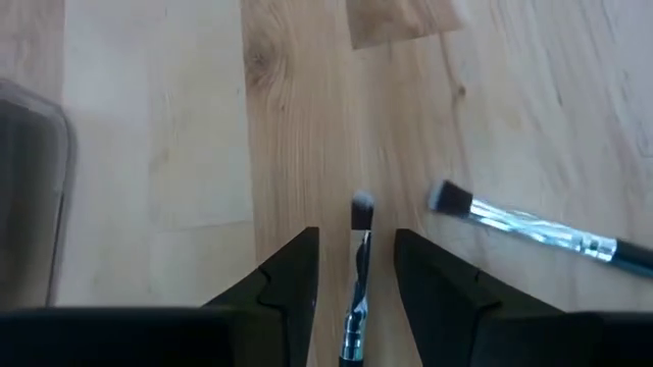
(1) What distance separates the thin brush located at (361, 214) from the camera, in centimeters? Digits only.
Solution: 11
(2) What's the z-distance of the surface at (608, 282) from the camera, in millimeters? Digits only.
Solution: 95
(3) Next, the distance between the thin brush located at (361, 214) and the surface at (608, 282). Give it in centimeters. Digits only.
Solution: 7
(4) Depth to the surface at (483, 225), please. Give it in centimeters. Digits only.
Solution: 10
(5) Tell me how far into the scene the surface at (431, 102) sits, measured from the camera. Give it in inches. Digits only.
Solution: 4
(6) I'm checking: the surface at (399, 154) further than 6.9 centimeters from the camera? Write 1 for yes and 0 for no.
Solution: 1
